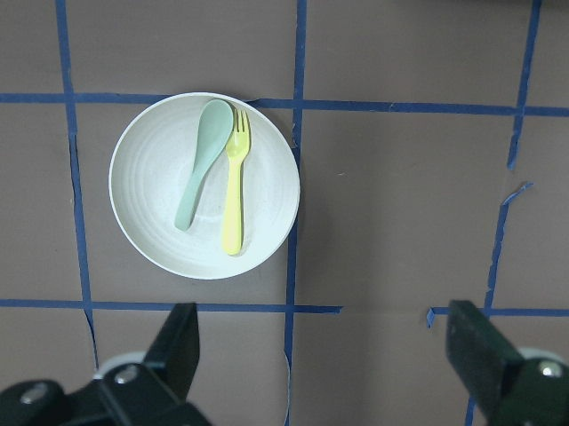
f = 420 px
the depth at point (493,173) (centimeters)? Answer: The camera is 46.4 centimeters from point (493,173).
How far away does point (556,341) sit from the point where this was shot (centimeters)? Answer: 51.6 centimeters or so.
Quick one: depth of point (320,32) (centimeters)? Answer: Around 42.5 centimeters.
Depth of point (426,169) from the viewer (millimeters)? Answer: Looks like 462 millimeters.
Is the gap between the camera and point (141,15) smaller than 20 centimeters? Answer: No.
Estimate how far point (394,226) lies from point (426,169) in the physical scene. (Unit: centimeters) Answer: Looks like 7.4 centimeters.
